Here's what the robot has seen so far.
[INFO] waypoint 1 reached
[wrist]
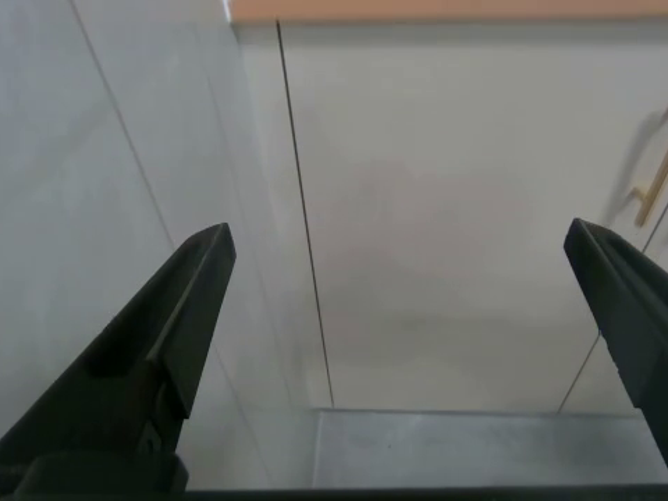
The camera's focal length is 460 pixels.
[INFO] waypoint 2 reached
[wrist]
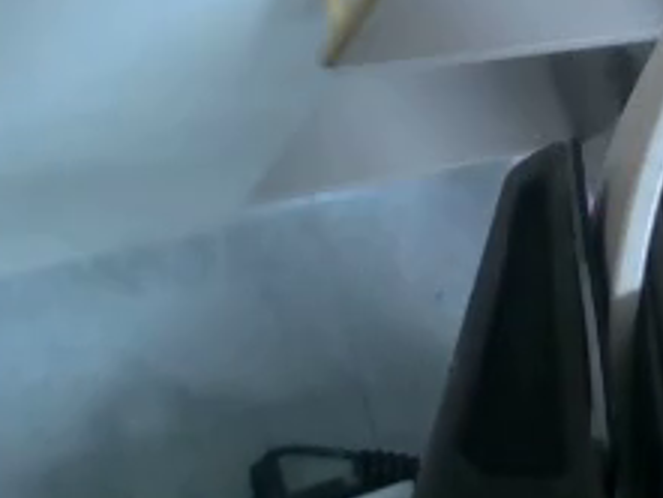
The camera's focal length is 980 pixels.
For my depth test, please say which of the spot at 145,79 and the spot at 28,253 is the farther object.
The spot at 28,253.
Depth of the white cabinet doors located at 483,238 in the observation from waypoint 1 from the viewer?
488 mm.
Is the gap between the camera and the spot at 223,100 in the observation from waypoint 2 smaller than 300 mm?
No.
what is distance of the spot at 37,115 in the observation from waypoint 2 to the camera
489 mm.
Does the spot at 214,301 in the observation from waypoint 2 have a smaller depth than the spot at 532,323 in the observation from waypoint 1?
No.
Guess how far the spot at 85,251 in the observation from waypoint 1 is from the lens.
194 mm.
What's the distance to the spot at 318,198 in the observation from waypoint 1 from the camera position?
461 mm.
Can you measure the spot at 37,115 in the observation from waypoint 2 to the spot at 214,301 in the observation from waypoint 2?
511 mm.
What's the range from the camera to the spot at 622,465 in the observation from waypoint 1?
790 mm.
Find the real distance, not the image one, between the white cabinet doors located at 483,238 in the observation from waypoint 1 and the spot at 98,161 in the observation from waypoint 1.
393 mm.
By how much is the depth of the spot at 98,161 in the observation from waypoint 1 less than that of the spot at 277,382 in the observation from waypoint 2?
797 mm.
